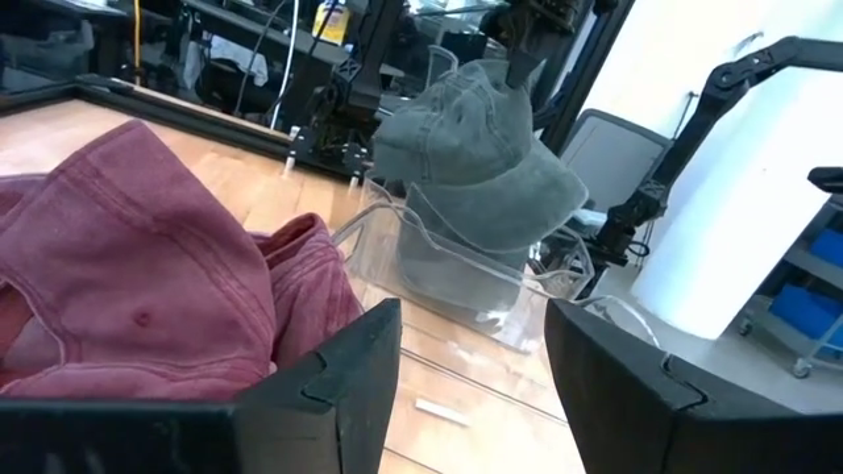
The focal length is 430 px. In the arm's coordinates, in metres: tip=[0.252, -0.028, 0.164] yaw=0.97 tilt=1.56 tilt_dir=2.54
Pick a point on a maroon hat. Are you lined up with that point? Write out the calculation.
Maroon hat: pixel (132, 263)
Spot straight below the gripper: below the image
Offset right in the image: about -0.130 m
Offset up in the image: about 0.085 m
Image right, in the arm's axes = (cos(yaw), sin(yaw)) = (cos(0.97), sin(0.97)) = (0.565, 0.825)
Image up, in the arm's axes = (-sin(yaw), cos(yaw)) = (-0.825, 0.565)
Move = offset right * image right + offset up * image up = -0.130 * (0.565, 0.825) + 0.085 * (-0.825, 0.565) = (-0.144, -0.059) m
Target = tip + move = (0.252, -0.028) + (-0.144, -0.059) = (0.108, -0.087) m
Length of the move = sqrt((-0.144)^2 + (-0.059)^2) = 0.156 m
Lined up (within 0.02 m)? 0.156 >= 0.02, so no
